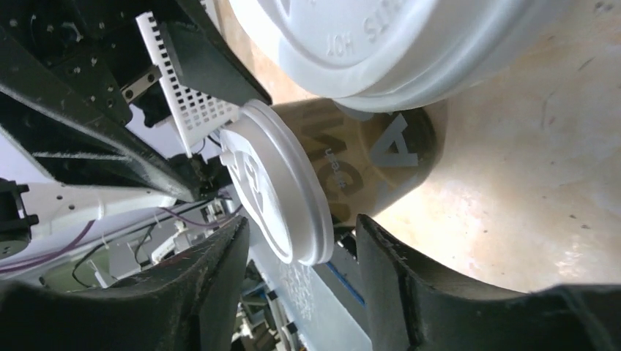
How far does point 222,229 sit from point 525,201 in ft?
0.461

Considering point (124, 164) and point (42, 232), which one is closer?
point (124, 164)

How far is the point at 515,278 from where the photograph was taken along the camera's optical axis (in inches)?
6.84

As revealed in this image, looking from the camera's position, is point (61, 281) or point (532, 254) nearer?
point (532, 254)

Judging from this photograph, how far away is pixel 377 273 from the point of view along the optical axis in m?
0.107

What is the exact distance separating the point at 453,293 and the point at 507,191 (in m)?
0.119

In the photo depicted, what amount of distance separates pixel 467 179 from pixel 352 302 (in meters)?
0.272

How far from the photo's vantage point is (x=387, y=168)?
15.2cm

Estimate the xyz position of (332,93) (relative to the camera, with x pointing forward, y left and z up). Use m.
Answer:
(0.069, -0.005, 0.018)

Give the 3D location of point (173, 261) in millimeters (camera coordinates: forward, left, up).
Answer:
(90, 39, -24)

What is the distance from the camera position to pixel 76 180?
6.57 inches

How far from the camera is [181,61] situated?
0.202 m

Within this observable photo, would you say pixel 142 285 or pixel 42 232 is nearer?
pixel 142 285

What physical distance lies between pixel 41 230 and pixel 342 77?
1.648 ft

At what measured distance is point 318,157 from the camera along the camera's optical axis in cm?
12.7

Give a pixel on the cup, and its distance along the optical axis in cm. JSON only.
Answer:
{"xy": [366, 161], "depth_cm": 14.3}

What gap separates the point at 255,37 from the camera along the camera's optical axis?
0.086m

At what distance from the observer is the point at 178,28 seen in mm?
183
